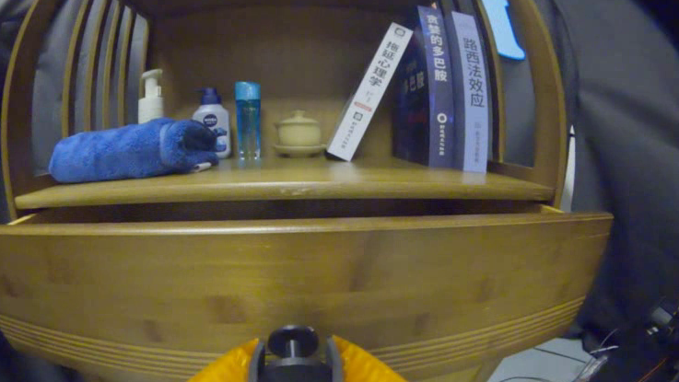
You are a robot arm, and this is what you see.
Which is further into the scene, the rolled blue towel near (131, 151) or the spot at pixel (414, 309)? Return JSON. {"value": "rolled blue towel near (131, 151)"}
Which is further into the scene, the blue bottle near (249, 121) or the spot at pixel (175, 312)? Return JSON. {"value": "blue bottle near (249, 121)"}
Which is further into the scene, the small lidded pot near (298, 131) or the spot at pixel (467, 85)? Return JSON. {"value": "small lidded pot near (298, 131)"}
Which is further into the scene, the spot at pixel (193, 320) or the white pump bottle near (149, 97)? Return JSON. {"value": "white pump bottle near (149, 97)"}
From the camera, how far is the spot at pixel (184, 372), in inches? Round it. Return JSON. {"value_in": 5}
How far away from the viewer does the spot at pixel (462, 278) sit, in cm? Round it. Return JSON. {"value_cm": 15}
